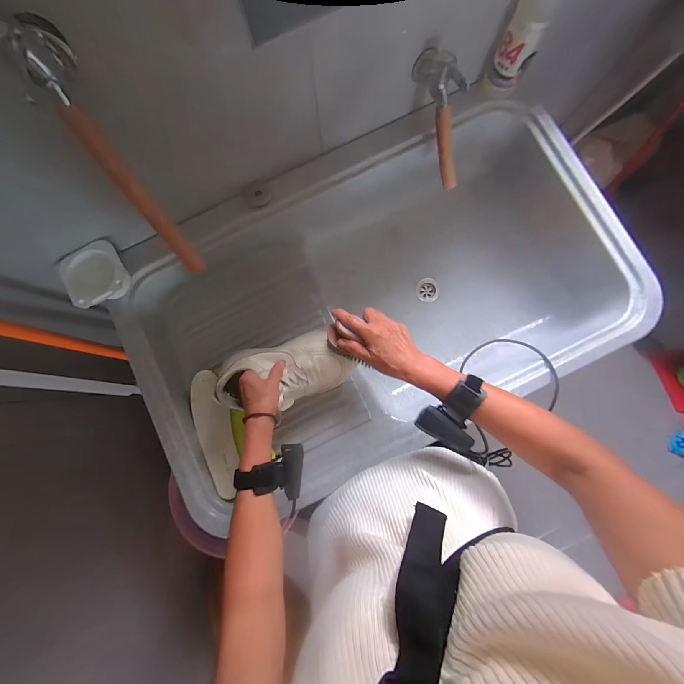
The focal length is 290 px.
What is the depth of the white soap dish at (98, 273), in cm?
51.2
